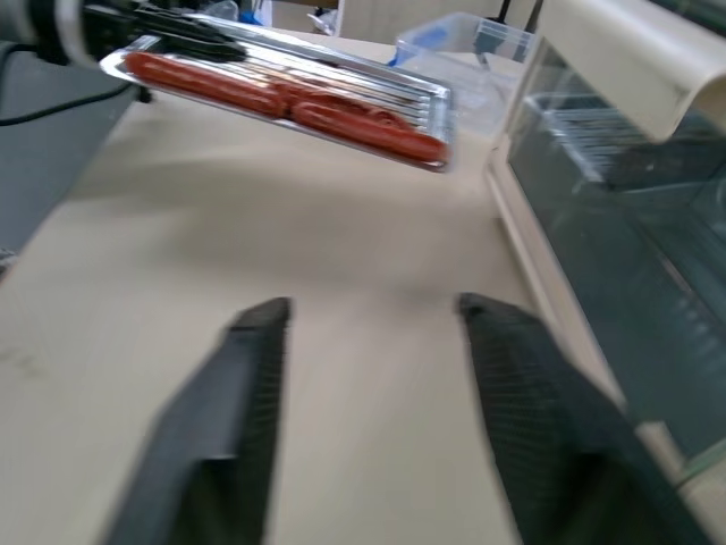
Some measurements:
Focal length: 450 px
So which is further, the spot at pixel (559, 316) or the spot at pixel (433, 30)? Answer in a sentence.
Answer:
The spot at pixel (433, 30) is the more distant one.
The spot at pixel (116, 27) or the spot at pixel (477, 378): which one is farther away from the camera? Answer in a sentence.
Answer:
The spot at pixel (116, 27) is farther.
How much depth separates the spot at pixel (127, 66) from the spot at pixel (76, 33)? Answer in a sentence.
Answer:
The spot at pixel (76, 33) is 43 millimetres farther back.
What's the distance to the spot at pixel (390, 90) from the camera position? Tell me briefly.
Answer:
Estimated at 323 millimetres.
